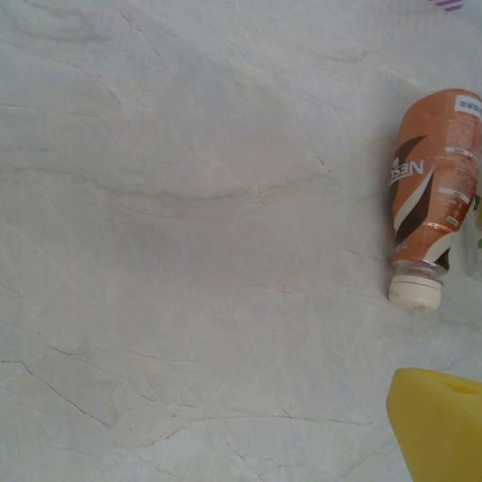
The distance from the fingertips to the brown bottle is 27.0 cm.
